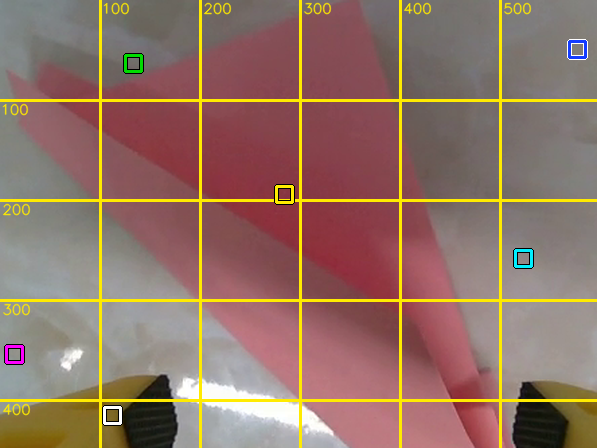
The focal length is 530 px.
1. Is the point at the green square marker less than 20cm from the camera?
Yes
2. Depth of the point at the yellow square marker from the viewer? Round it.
13cm
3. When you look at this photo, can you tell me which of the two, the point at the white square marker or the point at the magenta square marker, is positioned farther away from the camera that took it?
The point at the magenta square marker
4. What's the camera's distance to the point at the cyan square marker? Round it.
13cm
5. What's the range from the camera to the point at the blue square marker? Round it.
12cm
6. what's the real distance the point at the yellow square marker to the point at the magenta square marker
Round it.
8cm
